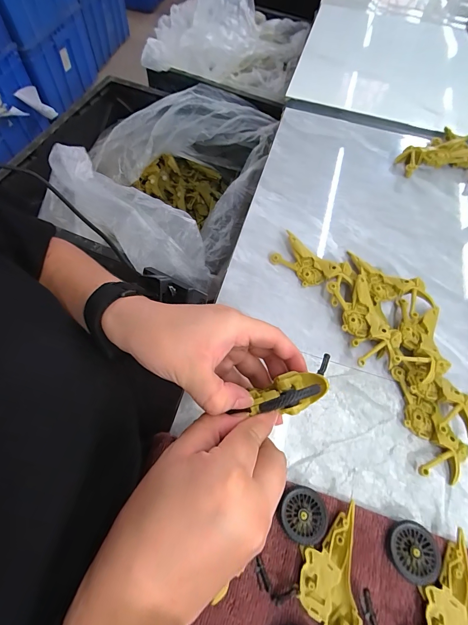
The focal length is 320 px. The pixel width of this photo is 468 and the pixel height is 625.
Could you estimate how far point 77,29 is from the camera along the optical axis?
4.522 feet

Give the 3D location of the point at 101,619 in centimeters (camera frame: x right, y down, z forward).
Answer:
(-5.9, 13.4, 15.7)

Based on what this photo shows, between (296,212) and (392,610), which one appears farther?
(296,212)

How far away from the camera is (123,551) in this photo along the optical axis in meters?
0.16

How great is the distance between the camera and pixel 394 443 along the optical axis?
1.038ft

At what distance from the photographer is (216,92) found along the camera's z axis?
0.64 m

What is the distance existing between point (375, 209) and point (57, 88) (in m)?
1.66

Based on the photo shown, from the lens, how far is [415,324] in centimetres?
34.9

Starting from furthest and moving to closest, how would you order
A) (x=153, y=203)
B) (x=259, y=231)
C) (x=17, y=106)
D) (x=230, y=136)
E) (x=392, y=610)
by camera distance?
1. (x=17, y=106)
2. (x=230, y=136)
3. (x=153, y=203)
4. (x=259, y=231)
5. (x=392, y=610)

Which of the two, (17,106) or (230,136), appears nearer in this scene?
(230,136)

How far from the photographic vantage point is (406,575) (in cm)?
26.9

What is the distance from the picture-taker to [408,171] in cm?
44.6

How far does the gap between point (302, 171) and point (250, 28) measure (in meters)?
0.53

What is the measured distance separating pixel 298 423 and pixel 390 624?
0.14m

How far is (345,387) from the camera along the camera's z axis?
0.33 meters

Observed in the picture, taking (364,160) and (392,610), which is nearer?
(392,610)

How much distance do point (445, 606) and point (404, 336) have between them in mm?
204

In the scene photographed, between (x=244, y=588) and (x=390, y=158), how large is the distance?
527 millimetres

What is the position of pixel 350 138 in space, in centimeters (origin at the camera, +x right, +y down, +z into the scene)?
(18.1, -27.3, 48.0)

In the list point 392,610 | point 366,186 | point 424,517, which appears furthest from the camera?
point 366,186

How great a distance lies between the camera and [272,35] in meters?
0.79

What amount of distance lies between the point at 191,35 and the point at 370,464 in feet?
2.89

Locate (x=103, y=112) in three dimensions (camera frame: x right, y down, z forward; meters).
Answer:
(-0.308, -0.475, 0.702)
